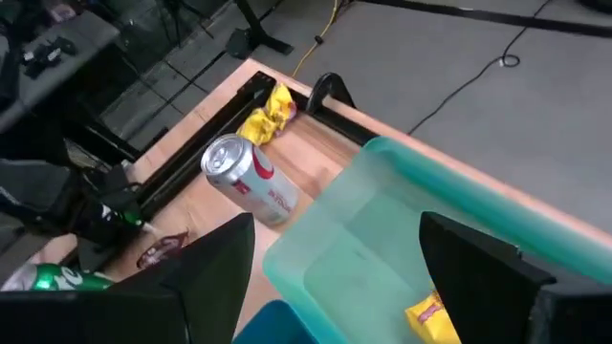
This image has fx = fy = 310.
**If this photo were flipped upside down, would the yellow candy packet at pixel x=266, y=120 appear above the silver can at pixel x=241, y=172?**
no

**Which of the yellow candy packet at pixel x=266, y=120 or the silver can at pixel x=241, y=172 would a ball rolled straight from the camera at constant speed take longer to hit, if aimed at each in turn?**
the yellow candy packet

